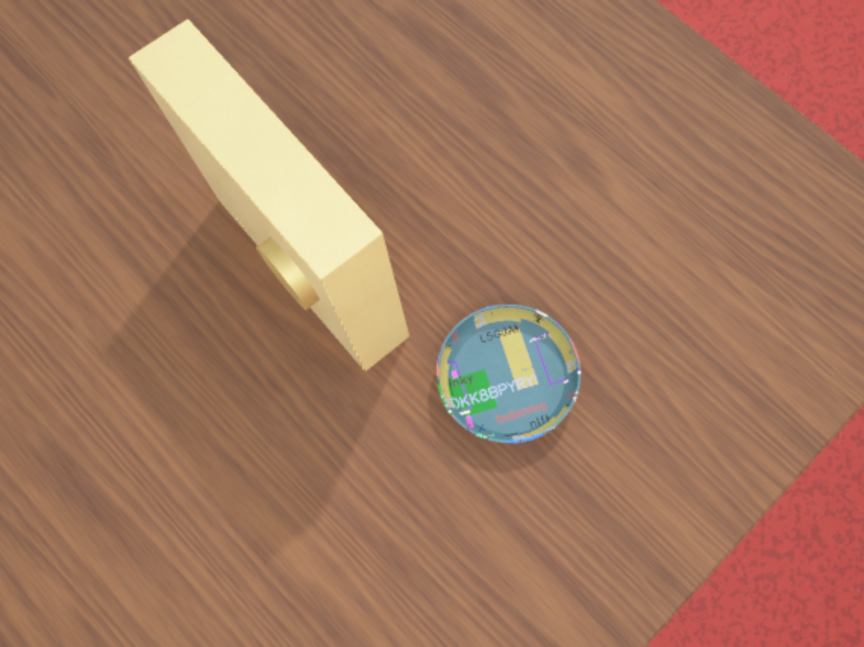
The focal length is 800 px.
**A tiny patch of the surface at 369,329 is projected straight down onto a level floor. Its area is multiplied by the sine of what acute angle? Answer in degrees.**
0 deg

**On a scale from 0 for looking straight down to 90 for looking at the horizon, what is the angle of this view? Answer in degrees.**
21 deg

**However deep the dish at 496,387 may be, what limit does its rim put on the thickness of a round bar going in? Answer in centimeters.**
9 cm

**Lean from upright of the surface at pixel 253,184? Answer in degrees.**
89 deg

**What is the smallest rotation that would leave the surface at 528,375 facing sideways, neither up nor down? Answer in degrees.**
90 deg

